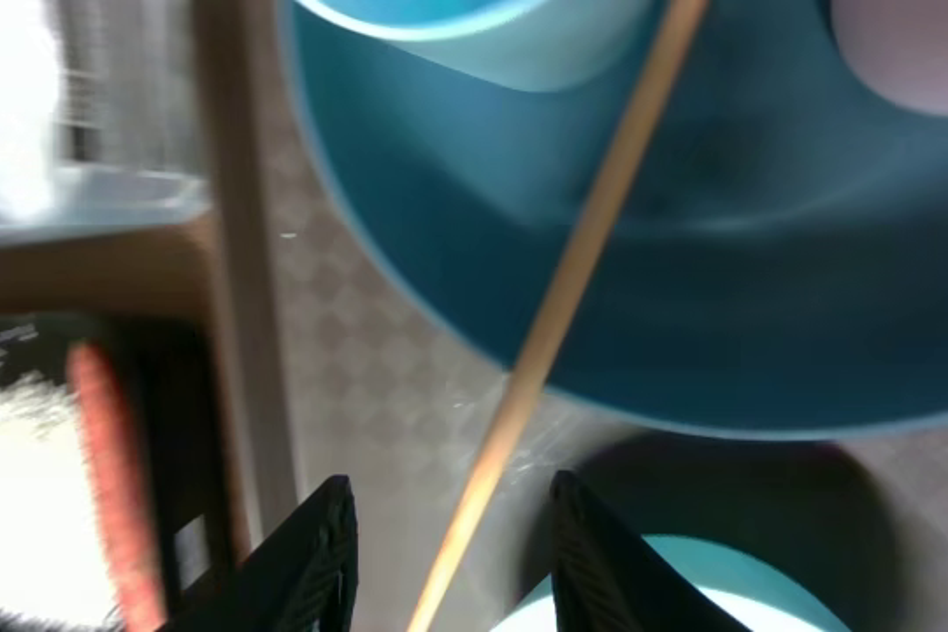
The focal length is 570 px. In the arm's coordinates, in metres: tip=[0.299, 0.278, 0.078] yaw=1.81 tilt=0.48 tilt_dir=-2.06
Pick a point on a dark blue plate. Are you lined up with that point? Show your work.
Dark blue plate: pixel (794, 309)
Going straight down, the gripper lands at: (487, 466)
Gap right in the image ≈ 0.063 m
Gap up in the image ≈ 0.031 m
Image right, in the arm's axes = (cos(yaw), sin(yaw)) = (cos(1.81), sin(1.81)) = (-0.237, 0.972)
Image up, in the arm's axes = (-sin(yaw), cos(yaw)) = (-0.972, -0.237)
Move = gap right × image right + gap up × image up = 0.063 × (-0.237, 0.972) + 0.031 × (-0.972, -0.237) = (-0.045, 0.054) m
Target = tip + move = (0.299, 0.278) + (-0.045, 0.054) = (0.254, 0.332) m
Length of the move = √((-0.045)² + 0.054²) = 0.070 m
Lined up (within 0.02 m)? 0.070 ≥ 0.02, so no
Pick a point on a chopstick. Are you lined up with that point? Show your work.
Chopstick: pixel (618, 155)
Going straight down, the gripper lands at: (487, 466)
Gap right in the image ≈ 0.022 m
Gap up in the image ≈ 0.065 m
Image right, in the arm's axes = (cos(yaw), sin(yaw)) = (cos(1.81), sin(1.81)) = (-0.237, 0.972)
Image up, in the arm's axes = (-sin(yaw), cos(yaw)) = (-0.972, -0.237)
Move = gap right × image right + gap up × image up = 0.022 × (-0.237, 0.972) + 0.065 × (-0.972, -0.237) = (-0.068, 0.006) m
Target = tip + move = (0.299, 0.278) + (-0.068, 0.006) = (0.231, 0.284) m
Length of the move = √((-0.068)² + 0.006²) = 0.068 m
Lined up (within 0.02 m)? 0.068 ≥ 0.02, so no
